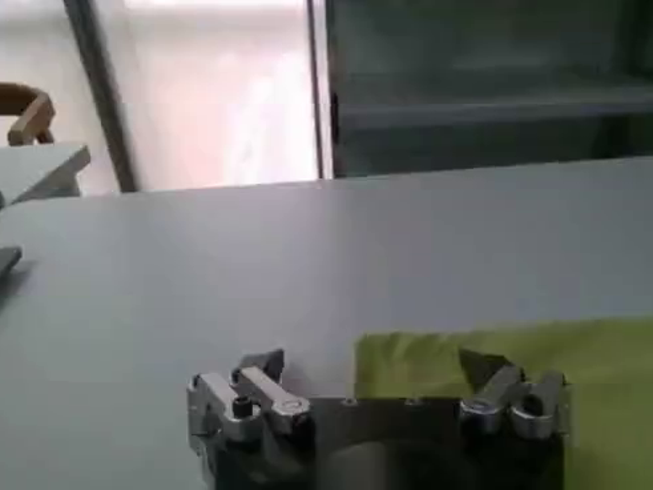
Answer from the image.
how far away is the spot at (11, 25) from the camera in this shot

138.4 centimetres.

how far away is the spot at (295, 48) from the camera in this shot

140.8 centimetres.

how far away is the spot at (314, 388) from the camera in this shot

21.5 centimetres.

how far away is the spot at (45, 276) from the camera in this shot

31.8 centimetres.

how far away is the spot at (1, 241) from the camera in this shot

36.9 centimetres.

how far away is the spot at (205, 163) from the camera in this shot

160.0 centimetres.

